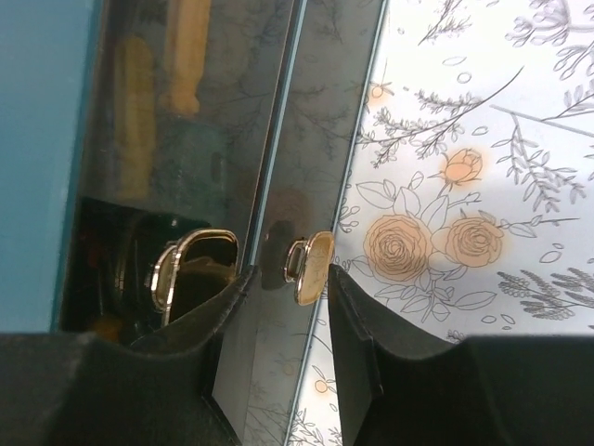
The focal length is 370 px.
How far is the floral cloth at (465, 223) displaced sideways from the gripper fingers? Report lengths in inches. Just about 3.5 in right.
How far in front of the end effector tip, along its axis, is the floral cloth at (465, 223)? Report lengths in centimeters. 4.4 cm more.
